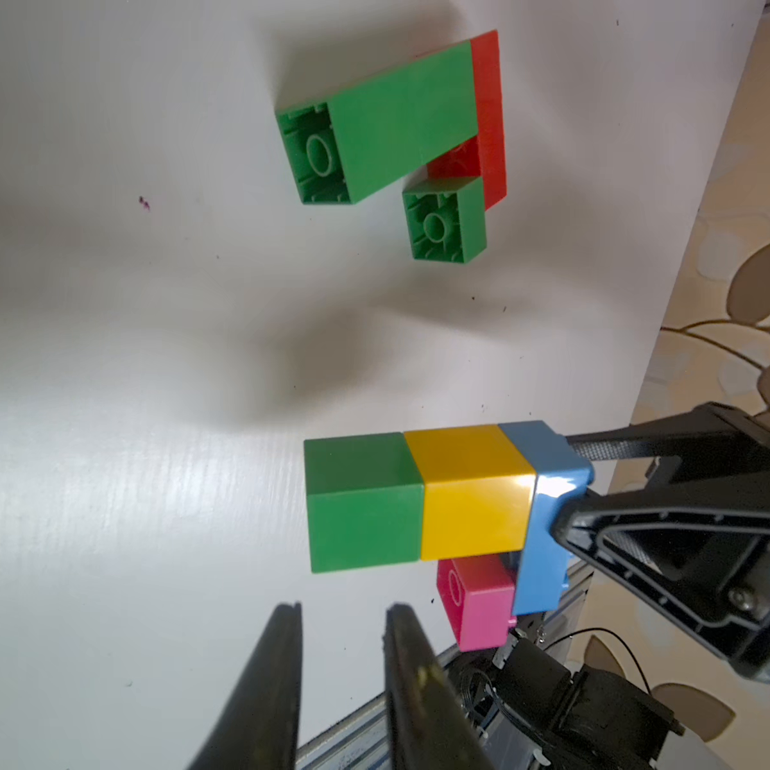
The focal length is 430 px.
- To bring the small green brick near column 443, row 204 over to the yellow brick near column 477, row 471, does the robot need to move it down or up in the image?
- down
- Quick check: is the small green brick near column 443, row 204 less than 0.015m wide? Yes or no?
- no
